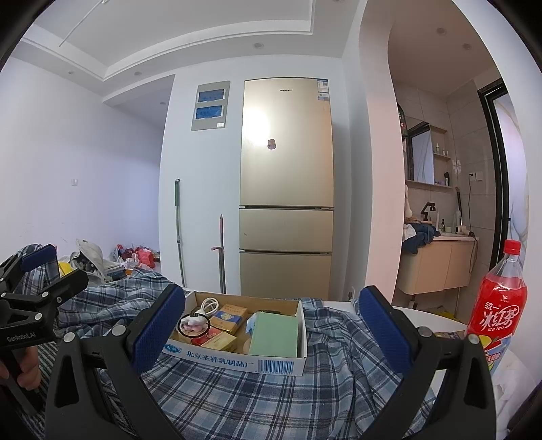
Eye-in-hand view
Question: In this photo, does the spot at (388,118) lie less than 40 cm from the point the shot was taken from? Answer yes or no.
Answer: no

Question: Which is the closer of the two, the spot at (377,143) or the spot at (259,381)?
Answer: spot at (259,381)

Question: Calculate the distance from the spot at (175,385) to the spot at (273,319). I need it in centimetres. Just the number.
Answer: 18.9

Question: distance camera the spot at (273,319)
I need it in centimetres. Just the number.
Answer: 31.5

Question: Which one is deeper in the image, the spot at (175,385) or the spot at (93,225)?
Answer: spot at (93,225)

